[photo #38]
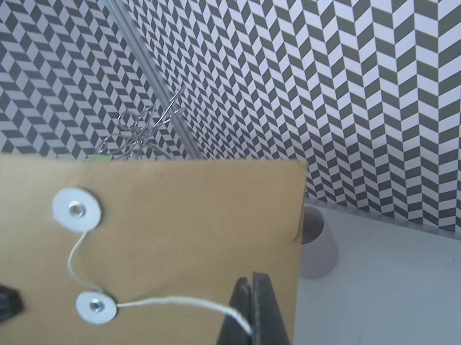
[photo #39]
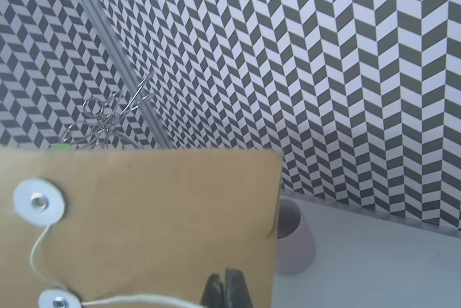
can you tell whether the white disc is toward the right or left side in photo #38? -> left
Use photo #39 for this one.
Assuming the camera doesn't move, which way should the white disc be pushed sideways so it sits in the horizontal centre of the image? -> right
